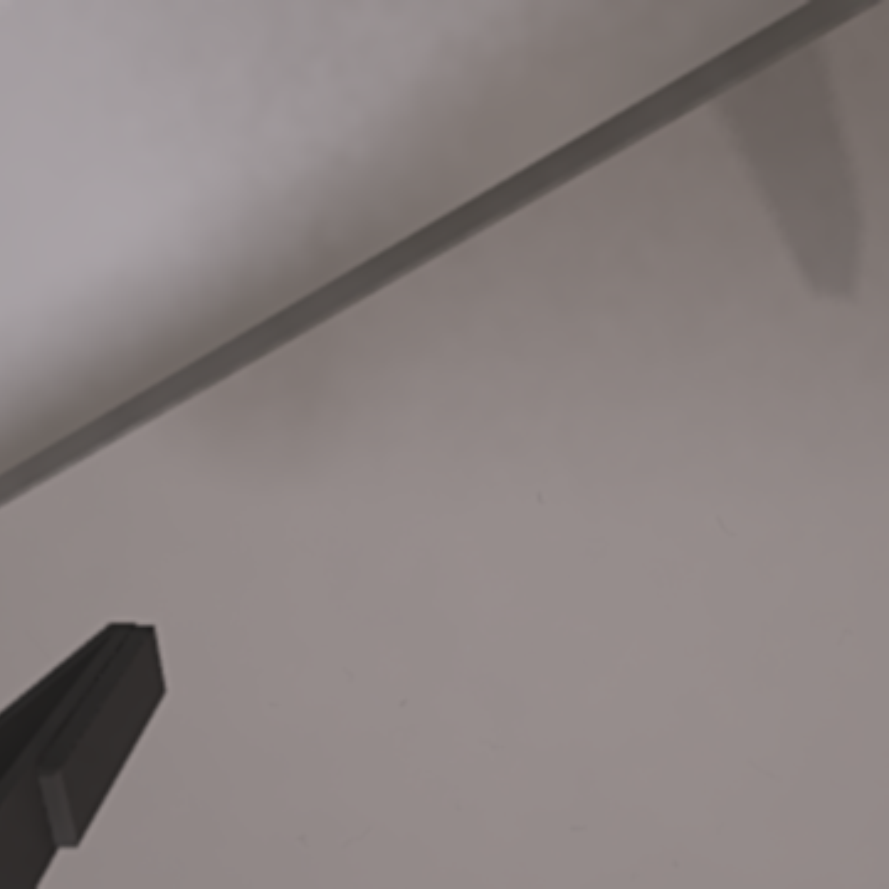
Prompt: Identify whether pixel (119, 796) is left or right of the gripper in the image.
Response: Left

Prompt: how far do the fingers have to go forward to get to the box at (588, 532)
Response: 4.0cm

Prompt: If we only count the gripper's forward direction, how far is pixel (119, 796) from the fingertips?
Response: 4.1cm

